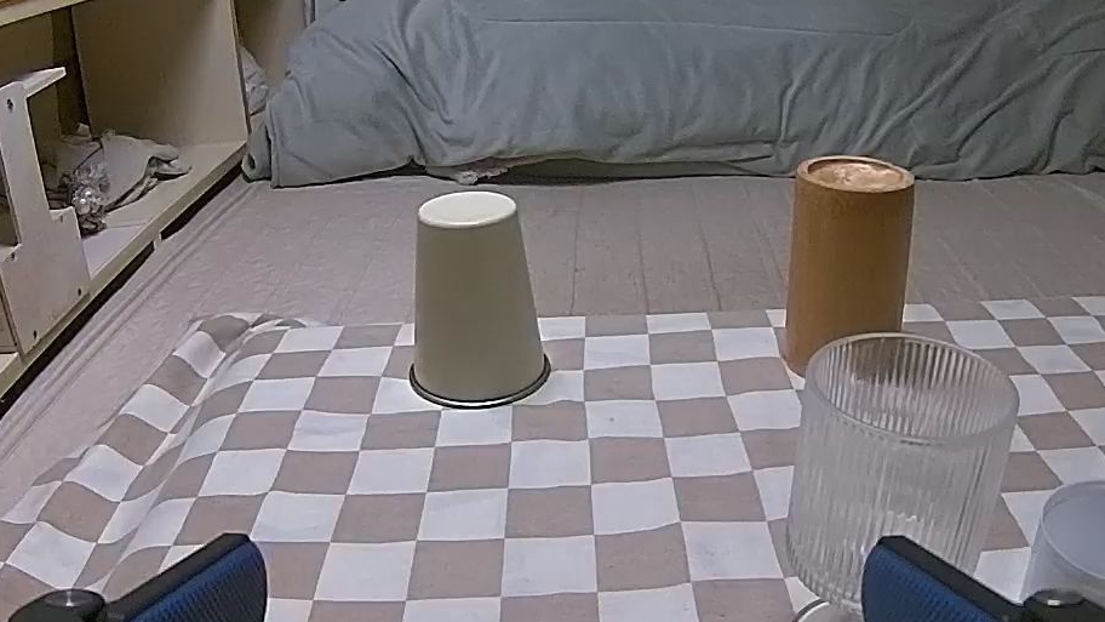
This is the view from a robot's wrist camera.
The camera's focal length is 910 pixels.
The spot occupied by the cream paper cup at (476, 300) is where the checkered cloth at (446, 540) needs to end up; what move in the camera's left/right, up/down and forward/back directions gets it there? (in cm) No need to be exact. right: 1 centimetre, up: 11 centimetres, forward: 9 centimetres
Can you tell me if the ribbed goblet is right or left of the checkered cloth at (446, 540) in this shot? right
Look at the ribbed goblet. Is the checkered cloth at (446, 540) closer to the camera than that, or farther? farther
